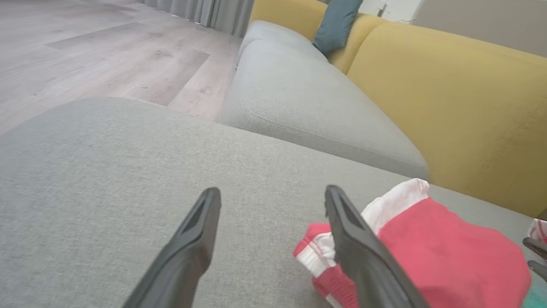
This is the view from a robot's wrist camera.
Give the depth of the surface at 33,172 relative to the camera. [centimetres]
The camera is 23.1 cm from the surface at 33,172.
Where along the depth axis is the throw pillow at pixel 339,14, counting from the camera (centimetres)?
Close to 179.4 cm.
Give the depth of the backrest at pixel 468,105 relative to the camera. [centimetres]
It's roughly 71.9 cm from the lens.
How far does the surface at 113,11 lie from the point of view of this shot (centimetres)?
244.9 cm or so.
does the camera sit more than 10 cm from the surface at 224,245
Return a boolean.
true
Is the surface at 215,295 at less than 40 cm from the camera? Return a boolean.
true
